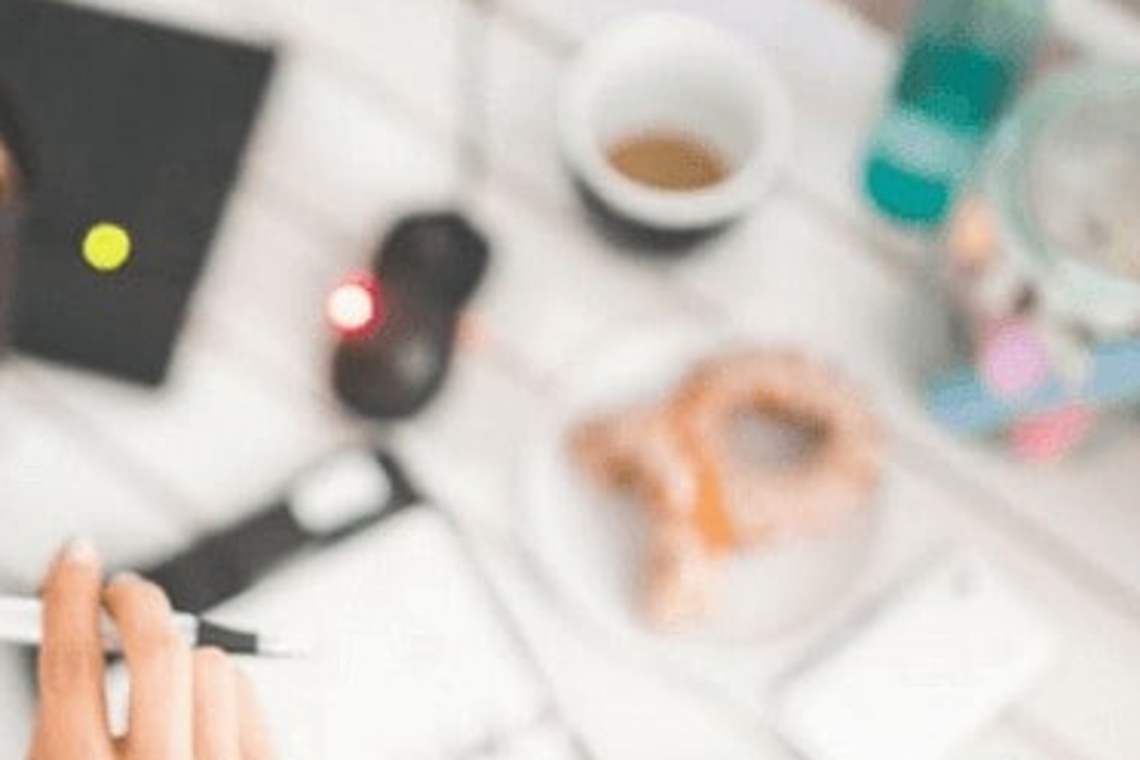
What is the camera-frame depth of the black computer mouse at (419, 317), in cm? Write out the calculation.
Opposite edges: (442, 209), (362, 419)
Physical span across the view ≈ 9.0 cm
Span in pixels = √((442 - 362)² + (419 - 209)²) = 225 px
Focal length ≈ 2150 px
Depth = focal length · physical span / span in pixels = 2150 · 9.0 / 225 = 86.0 cm
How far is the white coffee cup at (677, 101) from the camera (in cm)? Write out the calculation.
Opposite edges: (670, 11), (671, 252)
Physical span across the view ≈ 9.5 cm
Span in pixels = √((671 - 670)² + (252 - 11)²) = 241 px
Depth = focal length · physical span / span in pixels = 2150 · 9.5 / 241 = 84.8 cm
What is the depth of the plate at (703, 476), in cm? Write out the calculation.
Opposite edges: (524, 497), (878, 497)
Physical span across the view ≈ 14.1 cm
Span in pixels = 878 - 524 = 354 px
Depth = focal length · physical span / span in pixels = 2150 · 14.1 / 354 = 85.6 cm
